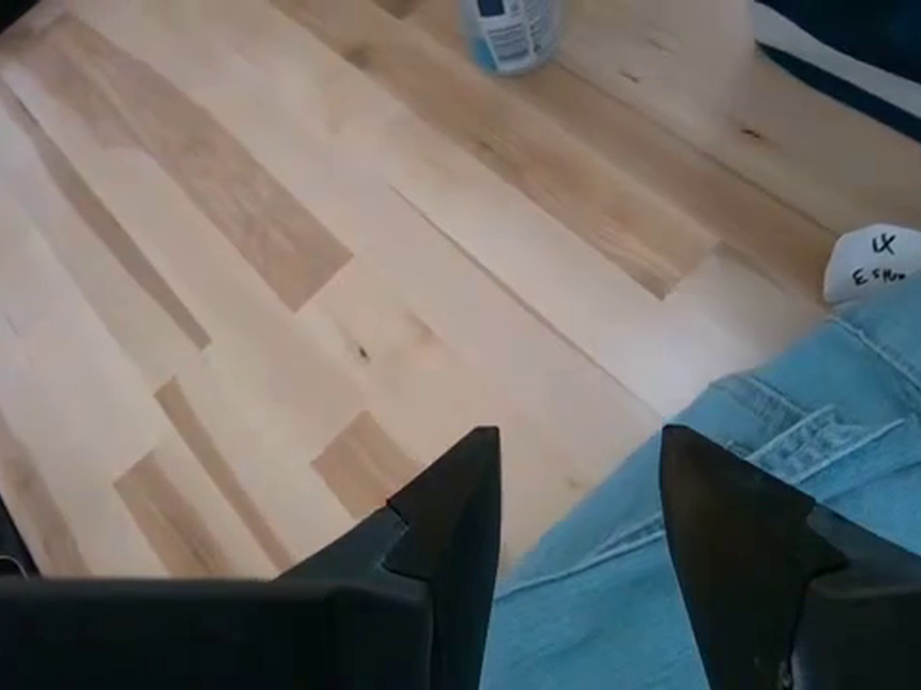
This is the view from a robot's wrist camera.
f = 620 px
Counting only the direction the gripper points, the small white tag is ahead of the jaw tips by 17 cm.
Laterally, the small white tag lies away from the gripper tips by 15 cm right.
